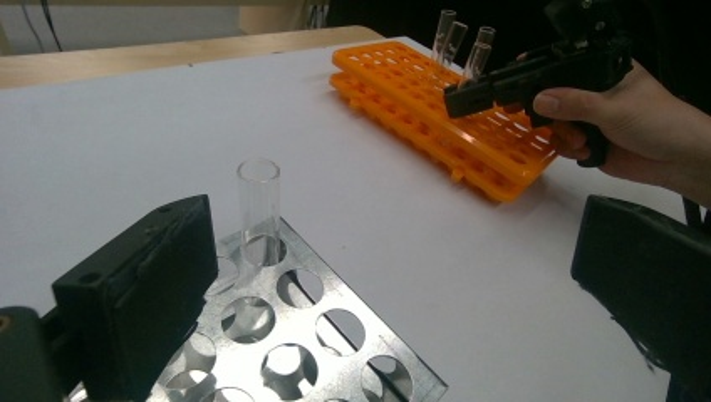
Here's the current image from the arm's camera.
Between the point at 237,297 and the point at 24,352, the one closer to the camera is the point at 24,352.
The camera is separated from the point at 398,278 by 254 millimetres.
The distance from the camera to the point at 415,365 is 132 millimetres.
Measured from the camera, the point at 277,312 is 134 millimetres away.
